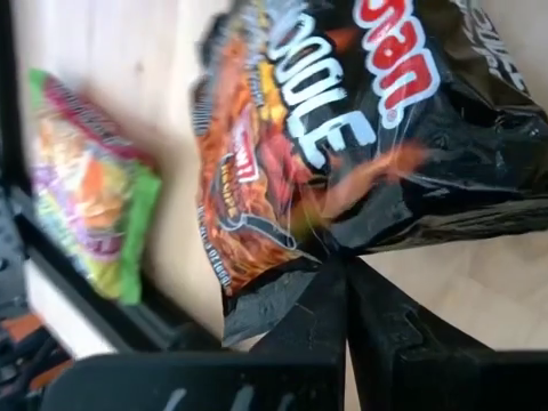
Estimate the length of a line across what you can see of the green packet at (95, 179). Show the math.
Real size ≈ 14.3 cm
Edges: (88, 98), (106, 298)
Apparent size = sqrt((106 - 88)^2 + (298 - 98)^2) = 201 px
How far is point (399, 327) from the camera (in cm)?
6.4
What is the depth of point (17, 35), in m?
0.305
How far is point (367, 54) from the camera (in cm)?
9.1
